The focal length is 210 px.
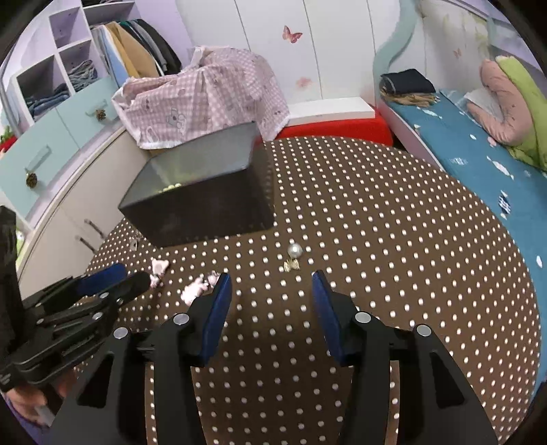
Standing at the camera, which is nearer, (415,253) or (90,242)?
(415,253)

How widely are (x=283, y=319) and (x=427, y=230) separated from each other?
0.141 metres

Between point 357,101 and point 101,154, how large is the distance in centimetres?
141.7

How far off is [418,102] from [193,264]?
4.497ft

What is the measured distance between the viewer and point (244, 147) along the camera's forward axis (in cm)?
16.4

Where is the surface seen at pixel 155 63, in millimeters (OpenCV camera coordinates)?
(-630, -912, 773)

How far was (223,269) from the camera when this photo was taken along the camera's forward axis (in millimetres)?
178

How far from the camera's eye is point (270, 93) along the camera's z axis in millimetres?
992

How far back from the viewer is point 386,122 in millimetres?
1011

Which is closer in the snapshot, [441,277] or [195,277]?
[441,277]

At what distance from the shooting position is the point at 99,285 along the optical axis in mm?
148

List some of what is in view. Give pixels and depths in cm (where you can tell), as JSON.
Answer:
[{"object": "blue bed", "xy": [479, 160]}, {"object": "red stool", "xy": [335, 131]}, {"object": "pearl earring", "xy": [293, 256], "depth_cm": 16.3}]

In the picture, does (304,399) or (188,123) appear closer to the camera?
(304,399)

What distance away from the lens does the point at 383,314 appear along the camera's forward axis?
12.0cm

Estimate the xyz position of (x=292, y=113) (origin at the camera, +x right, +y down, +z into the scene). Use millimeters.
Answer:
(138, -689, 1134)

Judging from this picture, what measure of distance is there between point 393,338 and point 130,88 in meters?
1.083

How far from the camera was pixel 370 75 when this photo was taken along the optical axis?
3.351 ft

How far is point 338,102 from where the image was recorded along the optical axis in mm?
1133
